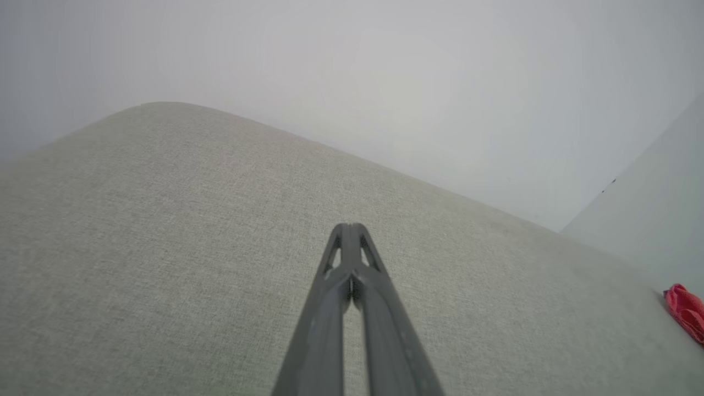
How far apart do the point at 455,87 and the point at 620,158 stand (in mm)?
505

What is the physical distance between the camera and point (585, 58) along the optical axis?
1.761ft

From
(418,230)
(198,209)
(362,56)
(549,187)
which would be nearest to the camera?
(198,209)

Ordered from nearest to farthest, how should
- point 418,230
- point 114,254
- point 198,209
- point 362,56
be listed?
point 114,254 → point 198,209 → point 418,230 → point 362,56

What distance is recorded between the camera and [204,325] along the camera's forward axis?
173 mm

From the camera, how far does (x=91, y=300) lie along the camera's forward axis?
6.39 inches

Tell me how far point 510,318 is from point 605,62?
2.028ft

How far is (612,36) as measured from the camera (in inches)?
20.18

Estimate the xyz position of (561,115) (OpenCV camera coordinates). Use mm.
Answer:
(482, -167, 603)

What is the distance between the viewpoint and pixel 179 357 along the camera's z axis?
15.7 cm

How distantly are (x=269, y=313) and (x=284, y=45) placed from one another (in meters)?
0.494

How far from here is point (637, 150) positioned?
656 millimetres

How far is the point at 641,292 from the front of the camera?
0.357 metres

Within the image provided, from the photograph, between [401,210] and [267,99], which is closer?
[401,210]

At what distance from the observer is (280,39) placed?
20.14 inches

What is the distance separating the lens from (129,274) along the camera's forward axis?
18.3 cm

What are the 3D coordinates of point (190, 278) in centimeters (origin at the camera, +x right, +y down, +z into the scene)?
(-11.7, 6.5, 19.4)

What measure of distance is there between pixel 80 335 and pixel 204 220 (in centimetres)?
11.3

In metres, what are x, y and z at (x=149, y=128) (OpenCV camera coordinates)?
(-0.262, -0.078, 0.344)

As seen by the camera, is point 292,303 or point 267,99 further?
point 267,99

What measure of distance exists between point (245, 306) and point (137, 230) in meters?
0.111

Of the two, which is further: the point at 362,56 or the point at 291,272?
the point at 362,56

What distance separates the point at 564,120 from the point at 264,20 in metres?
0.682
